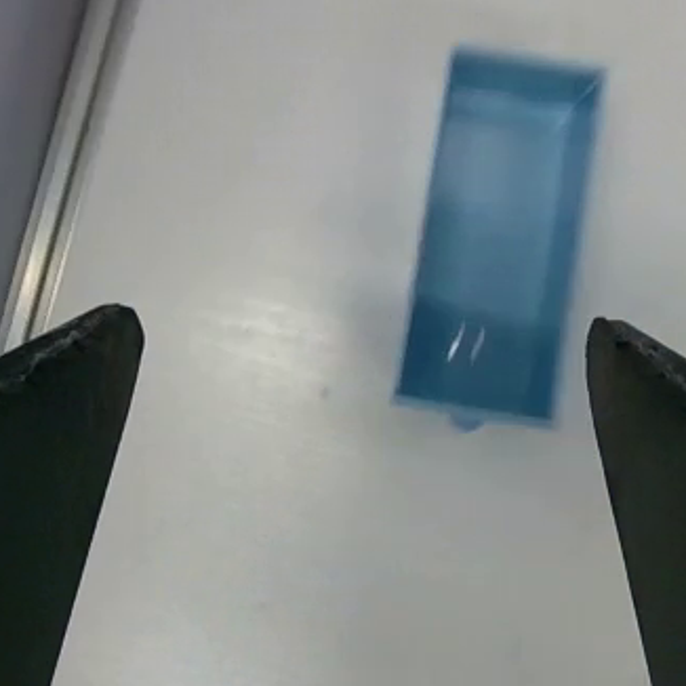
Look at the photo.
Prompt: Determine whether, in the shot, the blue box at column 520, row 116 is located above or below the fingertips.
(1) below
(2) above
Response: (2) above

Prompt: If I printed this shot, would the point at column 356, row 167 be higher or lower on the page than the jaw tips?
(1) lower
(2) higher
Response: (2) higher

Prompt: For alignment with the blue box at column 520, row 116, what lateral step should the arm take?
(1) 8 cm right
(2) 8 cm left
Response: (1) 8 cm right

